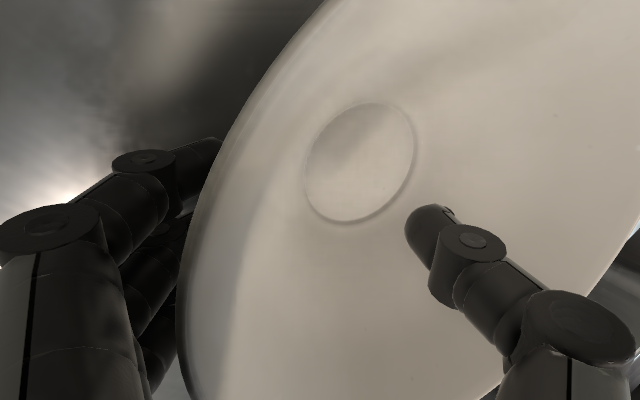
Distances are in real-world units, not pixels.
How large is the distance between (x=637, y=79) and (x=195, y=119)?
0.160 meters

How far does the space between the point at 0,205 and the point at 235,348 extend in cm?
9.5

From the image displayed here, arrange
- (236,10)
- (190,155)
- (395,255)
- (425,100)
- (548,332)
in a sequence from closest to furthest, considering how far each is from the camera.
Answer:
(548,332), (190,155), (236,10), (425,100), (395,255)

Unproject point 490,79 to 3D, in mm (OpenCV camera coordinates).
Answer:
(68, -48, 148)

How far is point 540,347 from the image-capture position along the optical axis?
79 millimetres

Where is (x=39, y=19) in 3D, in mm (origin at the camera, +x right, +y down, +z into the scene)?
(-82, -53, 108)

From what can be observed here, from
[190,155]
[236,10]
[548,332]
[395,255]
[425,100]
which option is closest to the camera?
[548,332]

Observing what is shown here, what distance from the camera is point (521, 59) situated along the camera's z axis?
0.137 meters

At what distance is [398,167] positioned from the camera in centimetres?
19.0

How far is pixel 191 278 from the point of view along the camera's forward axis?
7.1cm

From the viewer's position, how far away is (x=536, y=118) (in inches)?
6.18

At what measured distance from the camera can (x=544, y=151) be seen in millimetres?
165

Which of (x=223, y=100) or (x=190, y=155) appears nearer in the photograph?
(x=190, y=155)

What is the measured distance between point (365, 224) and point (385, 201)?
1.7 cm

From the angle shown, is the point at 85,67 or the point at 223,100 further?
the point at 223,100

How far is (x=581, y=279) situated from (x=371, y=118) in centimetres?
12.4

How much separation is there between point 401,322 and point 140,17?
0.165m

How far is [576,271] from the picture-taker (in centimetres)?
17.4

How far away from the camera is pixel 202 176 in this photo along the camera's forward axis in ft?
0.360

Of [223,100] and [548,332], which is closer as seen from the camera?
[548,332]

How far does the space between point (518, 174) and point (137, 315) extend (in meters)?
0.166

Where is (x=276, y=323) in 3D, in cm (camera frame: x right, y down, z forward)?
(-1.6, 4.5, 13.5)

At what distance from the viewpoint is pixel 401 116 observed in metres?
0.175
